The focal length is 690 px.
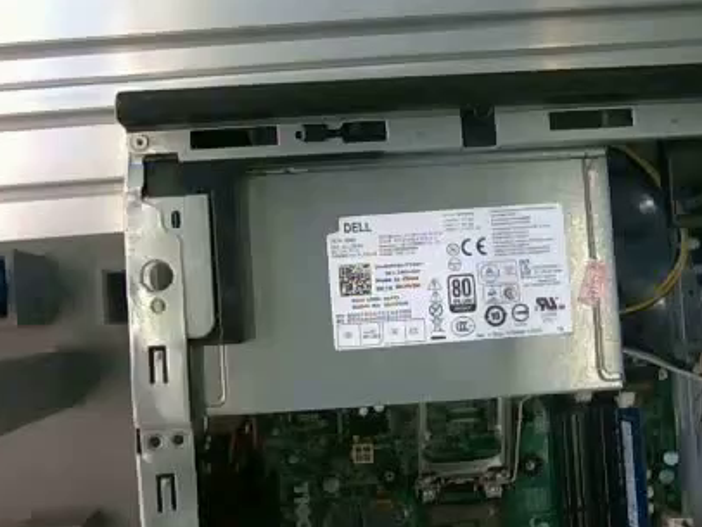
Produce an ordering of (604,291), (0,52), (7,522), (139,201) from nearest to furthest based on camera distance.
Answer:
(139,201) < (604,291) < (7,522) < (0,52)

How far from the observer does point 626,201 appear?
0.384 meters

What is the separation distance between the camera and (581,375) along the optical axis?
8.81 inches

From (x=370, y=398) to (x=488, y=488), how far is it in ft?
0.559

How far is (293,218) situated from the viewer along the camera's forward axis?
221mm

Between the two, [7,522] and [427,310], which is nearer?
[427,310]

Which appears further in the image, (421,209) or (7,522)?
(7,522)

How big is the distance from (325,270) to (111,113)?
219mm

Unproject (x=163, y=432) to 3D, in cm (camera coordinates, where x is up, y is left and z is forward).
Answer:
(-5.0, 5.6, 20.1)

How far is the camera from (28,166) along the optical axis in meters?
0.373

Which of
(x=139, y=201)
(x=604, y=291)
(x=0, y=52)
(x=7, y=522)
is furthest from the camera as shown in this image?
(x=0, y=52)

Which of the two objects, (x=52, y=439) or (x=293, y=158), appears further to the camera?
(x=52, y=439)

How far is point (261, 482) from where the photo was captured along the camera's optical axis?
0.351m

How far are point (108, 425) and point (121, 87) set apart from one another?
0.613 ft

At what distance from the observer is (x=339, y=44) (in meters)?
0.391

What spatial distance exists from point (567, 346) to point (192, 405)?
0.120m

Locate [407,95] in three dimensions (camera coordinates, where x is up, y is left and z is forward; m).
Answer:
(0.052, -0.017, 0.213)

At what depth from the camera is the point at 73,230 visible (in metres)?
0.371

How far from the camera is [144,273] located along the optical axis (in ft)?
0.669

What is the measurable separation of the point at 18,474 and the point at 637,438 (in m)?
0.320

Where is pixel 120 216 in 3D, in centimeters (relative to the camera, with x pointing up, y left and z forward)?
(2.6, 12.8, 37.4)

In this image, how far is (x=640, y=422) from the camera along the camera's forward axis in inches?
13.43

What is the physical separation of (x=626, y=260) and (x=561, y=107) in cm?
19.0
